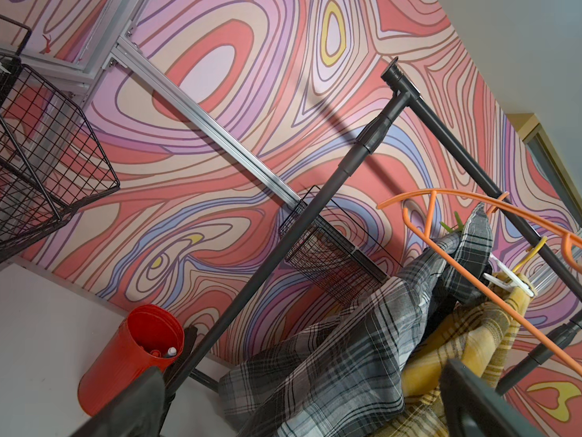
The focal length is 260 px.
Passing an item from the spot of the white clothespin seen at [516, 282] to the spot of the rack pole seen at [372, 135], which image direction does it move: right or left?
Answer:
left
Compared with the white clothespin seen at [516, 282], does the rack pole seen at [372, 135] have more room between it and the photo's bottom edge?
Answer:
yes
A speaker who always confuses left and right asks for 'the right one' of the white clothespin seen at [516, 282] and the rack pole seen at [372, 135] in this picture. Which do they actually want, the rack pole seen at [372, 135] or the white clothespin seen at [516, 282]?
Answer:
the rack pole
